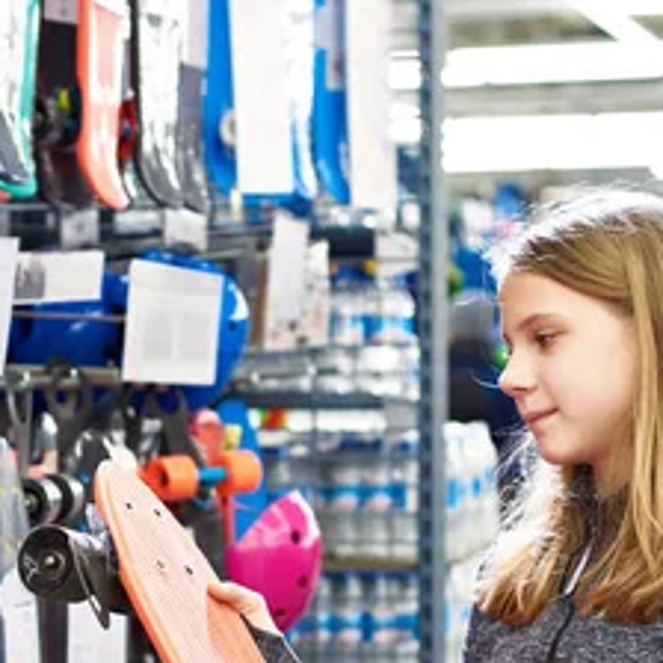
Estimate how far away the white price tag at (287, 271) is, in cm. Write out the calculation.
Opposite edges: (292, 215), (281, 349)
True span ~ 21.8 cm
Span in the image = sqrt((292 - 281)**2 + (349 - 215)**2) = 134 px
Focal length ~ 2270 px
Distance = focal length * true span / span in the image = 2270 * 21.8 / 134 = 369.3 cm
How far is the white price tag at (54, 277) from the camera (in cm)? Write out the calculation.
Opposite edges: (16, 276), (103, 276)
True span ~ 11.4 cm
Span in the image = 103 - 16 = 87 px
Distance = focal length * true span / span in the image = 2270 * 11.4 / 87 = 297.4 cm
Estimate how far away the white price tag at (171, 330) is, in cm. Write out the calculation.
Opposite edges: (171, 264), (171, 385)
True span ~ 16.5 cm
Span in the image = 385 - 264 = 121 px
Distance = focal length * true span / span in the image = 2270 * 16.5 / 121 = 309.5 cm
